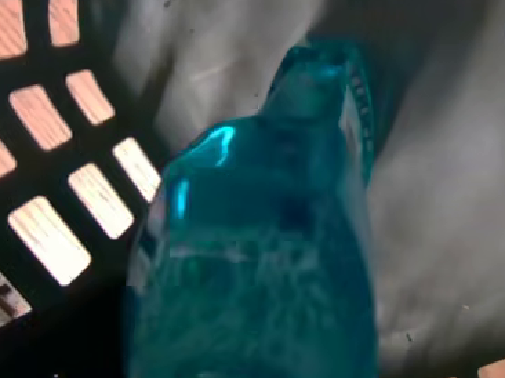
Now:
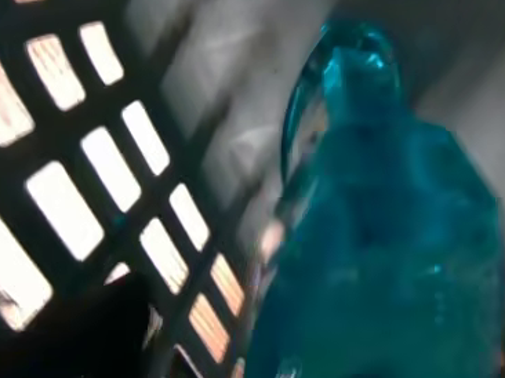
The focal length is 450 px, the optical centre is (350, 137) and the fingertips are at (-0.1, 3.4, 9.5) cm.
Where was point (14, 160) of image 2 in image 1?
out of view
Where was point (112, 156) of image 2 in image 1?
[104, 191]
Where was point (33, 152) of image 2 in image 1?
[16, 189]
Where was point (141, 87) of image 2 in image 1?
[134, 125]
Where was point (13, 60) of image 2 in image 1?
out of view
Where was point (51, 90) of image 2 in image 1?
[36, 133]
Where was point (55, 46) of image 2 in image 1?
[40, 95]
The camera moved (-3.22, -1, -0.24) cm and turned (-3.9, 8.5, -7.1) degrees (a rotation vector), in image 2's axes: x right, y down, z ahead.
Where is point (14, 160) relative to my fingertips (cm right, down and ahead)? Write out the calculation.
Same point in image 1: out of view, so can't triangulate
Depth: about 10.7 cm
Right of the camera = (x - centre x) * depth / focal length = (14 - 350) * 10.7 / 450 = -8.0 cm
Down from the camera = (y - centre y) * depth / focal length = (160 - 137) * 10.7 / 450 = 0.5 cm
Offset = (right, down, depth) - fingertips = (-8.0, 0.5, 10.7) - (-0.1, 3.4, 9.5) = (-7.9, -2.9, 1.2) cm
Would the fingertips close on that exact spot? no
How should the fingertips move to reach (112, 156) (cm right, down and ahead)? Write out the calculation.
Same point in image 1: (104, 191)
Lens distortion: small
Corrected for the turn = (104, 191) rotated by (3.9, -8.5, 7.1) degrees = (7, 126)
Parallax in x = 7 - 112 = -105 px
Pixels from centre = 7 - 350 = -343 px
Depth = (focal length * move right - pixels from centre * move ahead) / parallax = (450 * (-3.22) - (-343) * (-0.24)) / (-105) = (-1449 - 82.32) / (-105) = -1531.32 / (-105) = 14.6 cm
Right of the camera = (x - centre x) * depth / focal length = (112 - 350) * 14.6 / 450 = -7.7 cm
Down from the camera = (y - centre y) * depth / focal length = (156 - 137) * 14.6 / 450 = 0.6 cm
Offset = (right, down, depth) - fingertips = (-7.7, 0.6, 14.6) - (-0.1, 3.4, 9.5) = (-7.6, -2.8, 5.1) cm
Would the fingertips close on that exact spot? no
